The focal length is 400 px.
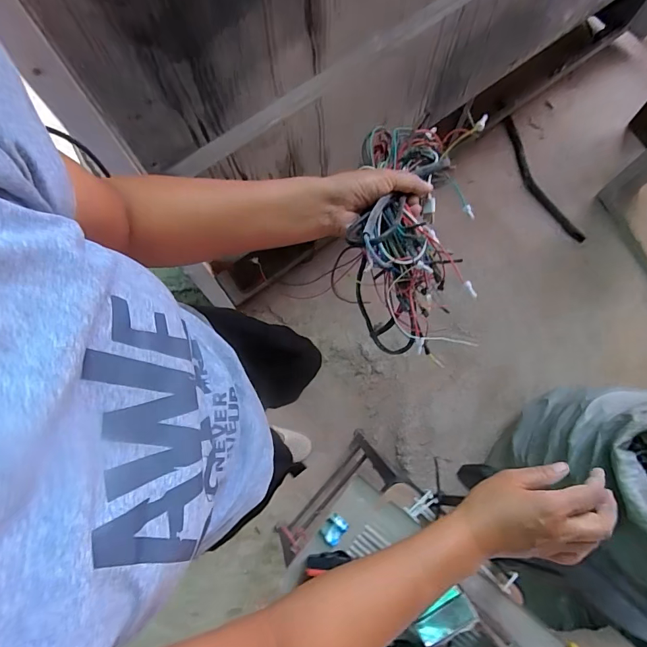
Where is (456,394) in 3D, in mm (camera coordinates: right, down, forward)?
(439, 241, 1322)

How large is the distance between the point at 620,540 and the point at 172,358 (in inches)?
42.87

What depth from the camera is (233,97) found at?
2.123 ft

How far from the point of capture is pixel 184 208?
1.280ft

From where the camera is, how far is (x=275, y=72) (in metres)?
0.660

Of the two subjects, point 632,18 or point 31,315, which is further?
point 632,18

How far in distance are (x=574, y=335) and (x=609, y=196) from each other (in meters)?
0.548

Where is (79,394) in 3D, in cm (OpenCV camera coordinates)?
(-12.8, 3.8, 20.8)

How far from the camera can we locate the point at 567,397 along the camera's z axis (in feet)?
3.688

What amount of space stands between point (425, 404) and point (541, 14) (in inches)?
42.62

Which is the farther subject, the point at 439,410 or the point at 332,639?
the point at 439,410

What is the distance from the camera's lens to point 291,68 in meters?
0.673

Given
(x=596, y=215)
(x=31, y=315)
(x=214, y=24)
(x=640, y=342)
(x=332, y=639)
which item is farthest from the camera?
(x=596, y=215)

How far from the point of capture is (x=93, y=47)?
0.469 m

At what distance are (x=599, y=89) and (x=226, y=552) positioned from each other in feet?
7.202

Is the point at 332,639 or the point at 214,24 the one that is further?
the point at 214,24

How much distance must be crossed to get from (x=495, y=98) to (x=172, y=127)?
1448 mm

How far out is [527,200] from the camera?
161.0cm

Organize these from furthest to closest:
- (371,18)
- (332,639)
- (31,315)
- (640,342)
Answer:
1. (640,342)
2. (371,18)
3. (332,639)
4. (31,315)

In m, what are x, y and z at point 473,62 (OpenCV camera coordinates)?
(0.348, -0.602, 0.984)

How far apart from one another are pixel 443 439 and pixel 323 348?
50.5 cm

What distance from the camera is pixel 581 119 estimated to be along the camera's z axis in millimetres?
1643

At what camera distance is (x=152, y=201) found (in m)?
0.380
